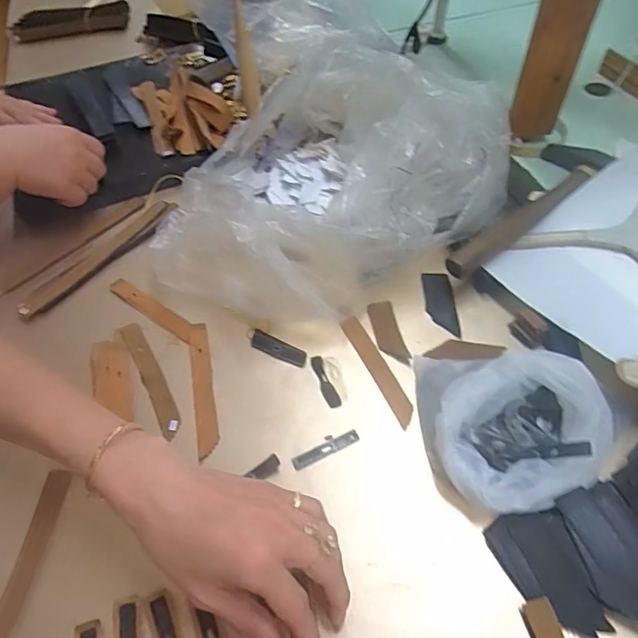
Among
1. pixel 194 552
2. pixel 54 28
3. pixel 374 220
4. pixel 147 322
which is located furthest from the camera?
pixel 54 28

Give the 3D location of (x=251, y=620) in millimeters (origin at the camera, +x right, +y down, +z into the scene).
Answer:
(-38, 172, 284)

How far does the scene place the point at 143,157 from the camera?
582mm

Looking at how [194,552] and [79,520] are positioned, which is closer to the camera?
[194,552]

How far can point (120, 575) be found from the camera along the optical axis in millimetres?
326

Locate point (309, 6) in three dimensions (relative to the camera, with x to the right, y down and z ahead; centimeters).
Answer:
(-1.1, -36.2, 57.5)

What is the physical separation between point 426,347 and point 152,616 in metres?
0.28

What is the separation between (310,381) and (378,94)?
0.30 metres

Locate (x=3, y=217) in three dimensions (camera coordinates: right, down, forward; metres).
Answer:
(-0.352, -0.113, 0.553)

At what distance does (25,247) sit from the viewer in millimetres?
540

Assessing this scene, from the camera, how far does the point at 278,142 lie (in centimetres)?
57.7

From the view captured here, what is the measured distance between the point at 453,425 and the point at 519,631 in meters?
0.13

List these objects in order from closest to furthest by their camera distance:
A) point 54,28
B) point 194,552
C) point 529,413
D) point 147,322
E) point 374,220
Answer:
point 194,552 < point 529,413 < point 374,220 < point 147,322 < point 54,28

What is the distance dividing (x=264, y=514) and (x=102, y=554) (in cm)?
13.6

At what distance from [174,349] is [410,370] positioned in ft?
0.68

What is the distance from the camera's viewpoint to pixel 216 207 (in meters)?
0.46

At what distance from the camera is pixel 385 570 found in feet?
1.06

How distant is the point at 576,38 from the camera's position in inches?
17.36

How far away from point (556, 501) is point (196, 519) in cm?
23.0

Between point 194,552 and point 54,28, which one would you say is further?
point 54,28

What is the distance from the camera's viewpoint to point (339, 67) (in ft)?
1.73

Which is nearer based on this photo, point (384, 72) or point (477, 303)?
point (477, 303)

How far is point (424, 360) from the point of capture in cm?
41.5
